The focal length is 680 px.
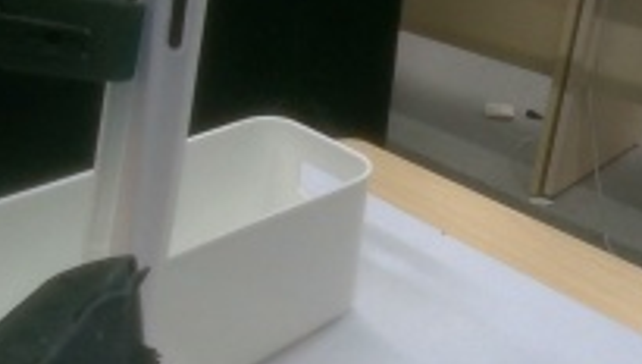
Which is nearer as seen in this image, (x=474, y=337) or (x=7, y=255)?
(x=7, y=255)

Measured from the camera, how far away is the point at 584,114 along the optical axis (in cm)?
178.6

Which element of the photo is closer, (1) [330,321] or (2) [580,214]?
(1) [330,321]

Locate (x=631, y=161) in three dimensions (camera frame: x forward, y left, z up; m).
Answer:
(2.047, -0.942, 0.060)

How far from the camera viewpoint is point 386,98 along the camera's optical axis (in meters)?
1.493

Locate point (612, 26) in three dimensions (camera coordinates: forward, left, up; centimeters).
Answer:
(158.5, -67.3, 35.5)

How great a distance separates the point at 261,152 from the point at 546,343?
20.1 centimetres

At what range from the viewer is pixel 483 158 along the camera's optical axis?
2031mm

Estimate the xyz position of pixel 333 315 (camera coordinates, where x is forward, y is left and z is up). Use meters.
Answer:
(0.377, -0.007, -0.075)

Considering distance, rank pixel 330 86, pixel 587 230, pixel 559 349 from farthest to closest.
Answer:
pixel 587 230, pixel 330 86, pixel 559 349

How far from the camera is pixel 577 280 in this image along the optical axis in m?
0.457

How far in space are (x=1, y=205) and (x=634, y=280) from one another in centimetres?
39.4

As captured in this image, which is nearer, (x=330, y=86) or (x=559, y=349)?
(x=559, y=349)

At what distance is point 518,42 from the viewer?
1.740m

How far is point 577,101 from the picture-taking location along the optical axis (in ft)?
5.680

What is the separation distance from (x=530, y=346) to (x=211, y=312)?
7.17 inches

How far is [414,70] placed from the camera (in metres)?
2.606

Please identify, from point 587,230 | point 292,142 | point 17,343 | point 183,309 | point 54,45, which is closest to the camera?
point 17,343

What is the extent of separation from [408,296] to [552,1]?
4.649ft

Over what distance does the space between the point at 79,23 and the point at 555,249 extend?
394mm

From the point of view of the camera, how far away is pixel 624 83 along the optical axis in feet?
5.293

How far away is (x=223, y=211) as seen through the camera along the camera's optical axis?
41.9 cm

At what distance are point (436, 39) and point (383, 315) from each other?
1591 millimetres
